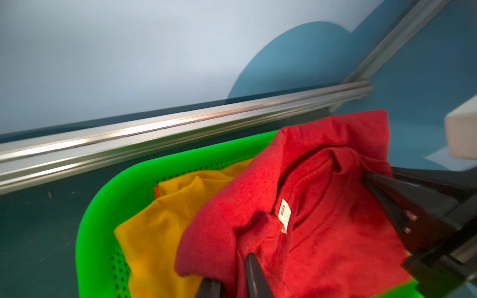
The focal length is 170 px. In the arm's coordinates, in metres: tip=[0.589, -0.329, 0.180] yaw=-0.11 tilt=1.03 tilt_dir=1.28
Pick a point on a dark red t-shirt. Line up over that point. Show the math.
Dark red t-shirt: pixel (322, 232)
Where the gripper would land: (236, 247)
Gap right in the picture: about 0.119 m
Gap up in the picture: about 0.018 m
Picture right, in the arm's axes = (cos(yaw), sin(yaw)) = (cos(-0.11), sin(-0.11)) = (0.994, -0.110)
Picture up, in the arm's axes = (-sin(yaw), cos(yaw)) = (0.110, 0.994)
Move = gap right * picture right + gap up * picture up = 0.119 * (0.994, -0.110) + 0.018 * (0.110, 0.994) = (0.120, 0.005) m
Goal = tip + move = (0.589, -0.329) + (0.120, 0.005) = (0.709, -0.324) m
Length of the move = sqrt(0.120^2 + 0.005^2) = 0.120 m
Lined up already (within 0.02 m)? 0.120 >= 0.02, so no
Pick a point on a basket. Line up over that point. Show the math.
Basket: pixel (103, 206)
Where the gripper would land: (236, 247)
Gap right in the picture: about -0.099 m
Gap up in the picture: about 0.031 m
Picture right, in the arm's axes = (cos(yaw), sin(yaw)) = (cos(-0.11), sin(-0.11)) = (0.994, -0.110)
Picture up, in the arm's axes = (-sin(yaw), cos(yaw)) = (0.110, 0.994)
Move = gap right * picture right + gap up * picture up = -0.099 * (0.994, -0.110) + 0.031 * (0.110, 0.994) = (-0.095, 0.042) m
Goal = tip + move = (0.589, -0.329) + (-0.095, 0.042) = (0.494, -0.287) m
Length of the move = sqrt((-0.095)^2 + 0.042^2) = 0.104 m
Lined up already (within 0.02 m)? 0.104 >= 0.02, so no
